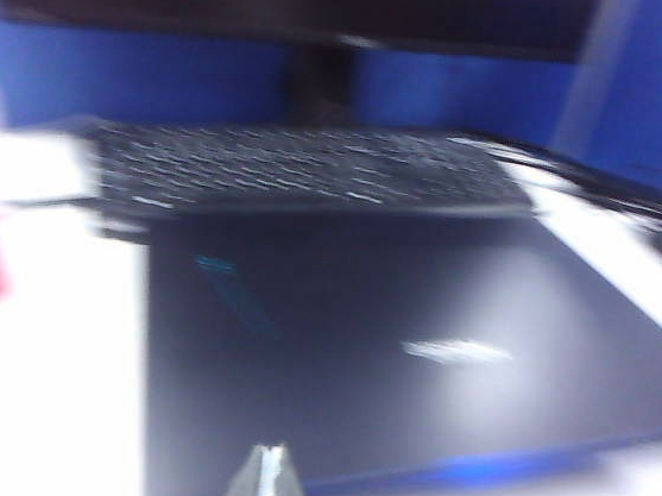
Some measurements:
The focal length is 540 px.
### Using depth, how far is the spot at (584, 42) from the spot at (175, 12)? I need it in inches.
18.6

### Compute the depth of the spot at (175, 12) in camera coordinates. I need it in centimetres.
43.7

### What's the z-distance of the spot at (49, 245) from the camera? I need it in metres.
0.366

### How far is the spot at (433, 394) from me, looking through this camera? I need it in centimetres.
28.7

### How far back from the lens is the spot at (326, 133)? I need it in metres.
0.577

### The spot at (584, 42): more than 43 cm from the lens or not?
yes

